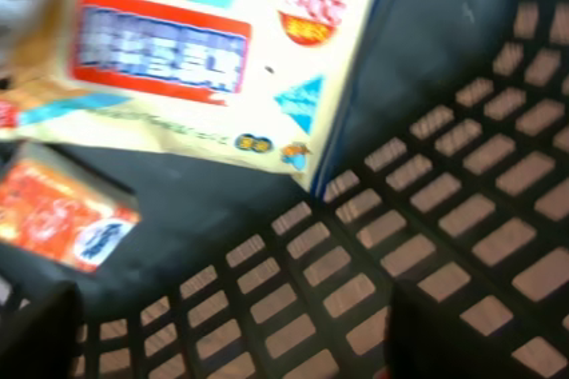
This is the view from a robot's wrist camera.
If you listed the objects in the order a Hebrew reader scans a line, which comes first, the small orange tissue packet at (x=56, y=211) or the yellow wipes pack?
A) the yellow wipes pack
B) the small orange tissue packet
A
To crop this photo so the yellow wipes pack stays in but the small orange tissue packet at (x=56, y=211) is cut off, which side should I trim from, left or right?
A) right
B) left
B
If objects were handed over in order from the top of the image to the bottom, which of the small orange tissue packet at (x=56, y=211) or the yellow wipes pack would be handed over first?
A) the yellow wipes pack
B) the small orange tissue packet
A
If the image is covered over from the bottom upward, is the yellow wipes pack hidden before the small orange tissue packet at (x=56, y=211)?
A) yes
B) no
B
